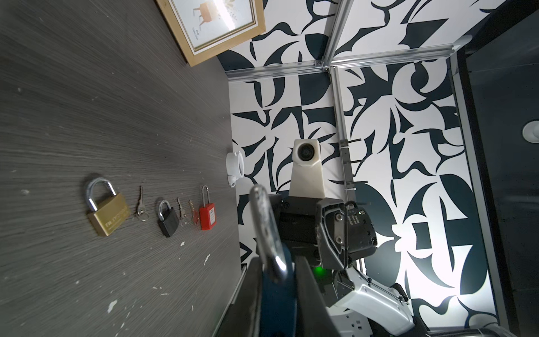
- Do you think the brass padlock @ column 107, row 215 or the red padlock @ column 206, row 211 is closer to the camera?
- The brass padlock is nearer the lens.
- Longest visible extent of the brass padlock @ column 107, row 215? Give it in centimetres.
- I'd put the brass padlock @ column 107, row 215 at 5.0 centimetres.
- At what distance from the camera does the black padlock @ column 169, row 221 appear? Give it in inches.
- Roughly 11.1 inches.
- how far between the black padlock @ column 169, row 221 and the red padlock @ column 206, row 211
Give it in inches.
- Straight line: 4.7 inches.
